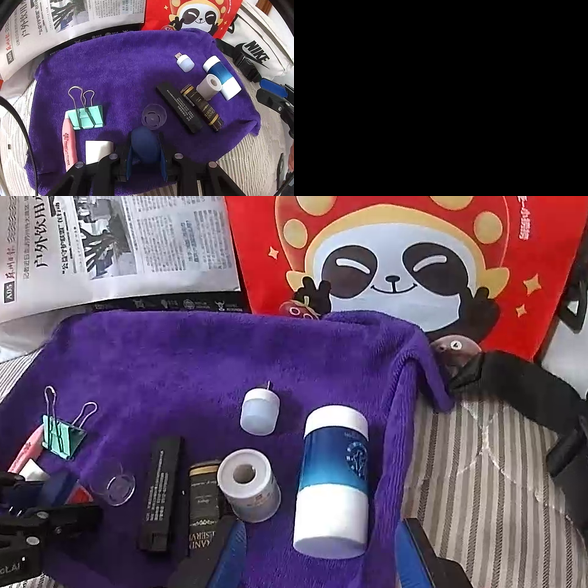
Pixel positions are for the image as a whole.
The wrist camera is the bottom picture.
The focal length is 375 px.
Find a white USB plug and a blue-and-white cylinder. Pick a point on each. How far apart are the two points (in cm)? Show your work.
White USB plug: at (261, 410), depth: about 22.5 cm
Blue-and-white cylinder: at (335, 484), depth: about 17.4 cm
Gap in the image plane: about 5.6 cm
Depth gap = 22.5 - 17.4 = 5.1 cm
Distance = sqrt(gap in the image plane^2 + depth gap^2) = sqrt(5.6^2 + 5.1^2) = 7.6 cm
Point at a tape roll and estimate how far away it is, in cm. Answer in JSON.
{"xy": [249, 484], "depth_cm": 18.4}
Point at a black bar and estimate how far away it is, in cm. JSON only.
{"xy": [161, 496], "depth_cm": 20.3}
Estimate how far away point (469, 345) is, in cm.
24.4
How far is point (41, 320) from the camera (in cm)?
32.0
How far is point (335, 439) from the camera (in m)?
0.19
